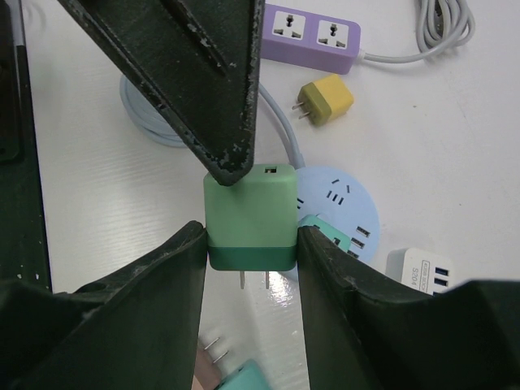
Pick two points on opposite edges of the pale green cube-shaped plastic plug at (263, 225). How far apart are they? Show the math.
Real size ≈ 3.8 cm
Edges: (206, 227), (296, 225)
Apparent size = sqrt((296 - 206)^2 + (227 - 225)^2) = 90 px
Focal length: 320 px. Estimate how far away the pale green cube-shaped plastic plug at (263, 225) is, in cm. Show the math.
Depth = focal length * real size / apparent size = 320 * 3.8 / 90 = 13.5 cm
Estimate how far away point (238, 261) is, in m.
0.138
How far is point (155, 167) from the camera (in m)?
0.315
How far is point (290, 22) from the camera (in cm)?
35.1
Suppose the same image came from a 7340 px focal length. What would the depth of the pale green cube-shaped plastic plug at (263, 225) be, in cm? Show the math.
Depth = focal length * real size / apparent size = 7340 * 3.8 / 90 = 309.9 cm
